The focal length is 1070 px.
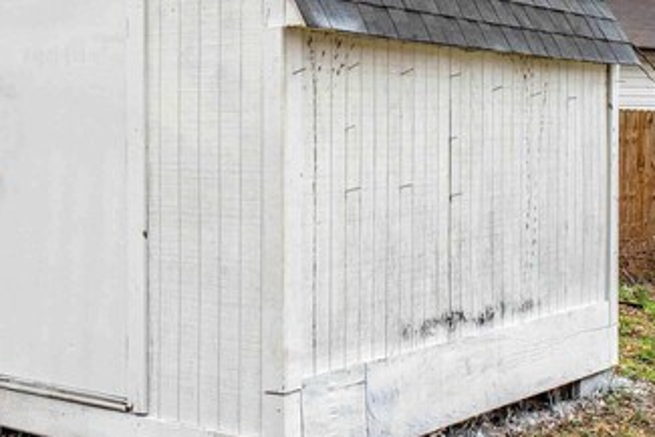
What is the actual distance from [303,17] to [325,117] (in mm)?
459

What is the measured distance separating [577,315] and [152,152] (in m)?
2.59

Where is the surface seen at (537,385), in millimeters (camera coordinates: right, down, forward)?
(981, 785, 5275)

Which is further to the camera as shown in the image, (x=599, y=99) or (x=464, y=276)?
(x=599, y=99)

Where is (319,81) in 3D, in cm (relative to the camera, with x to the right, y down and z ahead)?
(-3, -49, 380)

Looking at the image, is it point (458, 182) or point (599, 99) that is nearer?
point (458, 182)

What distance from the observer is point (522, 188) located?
5078 mm

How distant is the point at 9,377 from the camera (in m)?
4.40

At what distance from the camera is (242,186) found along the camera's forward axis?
12.3ft

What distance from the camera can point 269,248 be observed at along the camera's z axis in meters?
3.69

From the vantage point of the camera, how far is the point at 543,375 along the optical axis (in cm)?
532

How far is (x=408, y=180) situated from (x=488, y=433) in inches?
52.3

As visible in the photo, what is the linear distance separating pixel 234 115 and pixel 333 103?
38 centimetres

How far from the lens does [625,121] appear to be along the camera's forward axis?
10394mm

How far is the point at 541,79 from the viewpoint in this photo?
5.17 m

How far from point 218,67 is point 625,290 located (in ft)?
20.9

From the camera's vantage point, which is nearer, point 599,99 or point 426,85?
point 426,85

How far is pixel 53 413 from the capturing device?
4.27 meters

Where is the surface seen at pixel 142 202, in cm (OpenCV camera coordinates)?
(-70, -6, 397)

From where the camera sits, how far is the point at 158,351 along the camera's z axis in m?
3.96

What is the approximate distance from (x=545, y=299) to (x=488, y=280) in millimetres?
558
